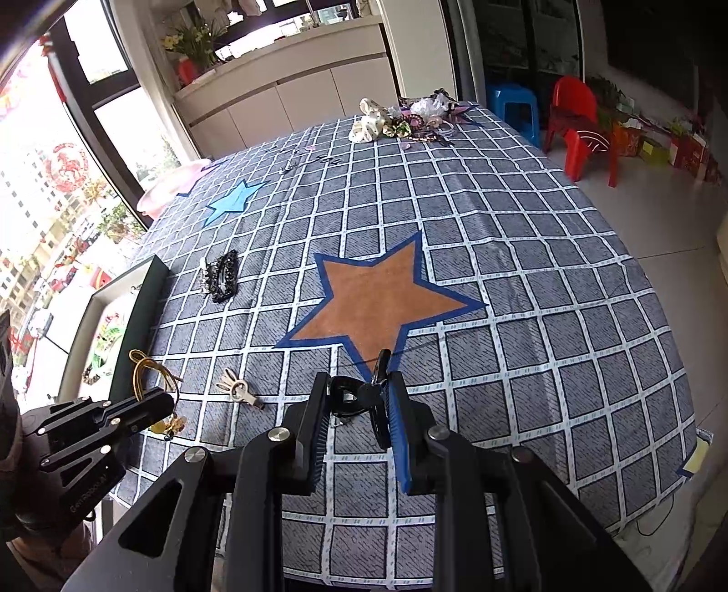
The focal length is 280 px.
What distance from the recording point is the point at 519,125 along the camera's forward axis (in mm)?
1100

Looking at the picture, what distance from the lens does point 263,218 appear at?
339 mm

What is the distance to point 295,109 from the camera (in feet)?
3.742

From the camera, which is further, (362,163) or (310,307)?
(362,163)

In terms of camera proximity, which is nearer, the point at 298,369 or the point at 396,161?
the point at 298,369

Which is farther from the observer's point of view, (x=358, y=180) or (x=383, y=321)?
(x=358, y=180)

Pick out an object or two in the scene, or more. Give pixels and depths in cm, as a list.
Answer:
- small black clip (360, 394): 11.5 cm

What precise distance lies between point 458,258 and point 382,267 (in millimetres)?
67

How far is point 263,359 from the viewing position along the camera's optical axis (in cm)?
21.5

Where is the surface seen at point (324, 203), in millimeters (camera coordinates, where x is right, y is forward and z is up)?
(-39, 323, 131)

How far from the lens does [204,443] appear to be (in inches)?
7.22

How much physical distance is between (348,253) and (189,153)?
1.514 metres

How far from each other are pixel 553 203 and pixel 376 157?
25.4 centimetres

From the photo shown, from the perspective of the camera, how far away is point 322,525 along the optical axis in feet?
0.449

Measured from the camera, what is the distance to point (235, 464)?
0.069 metres

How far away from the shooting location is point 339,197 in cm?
32.3

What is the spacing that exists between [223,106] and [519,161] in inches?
57.75

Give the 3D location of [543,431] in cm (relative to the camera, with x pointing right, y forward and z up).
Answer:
(11.7, 13.5, -7.6)
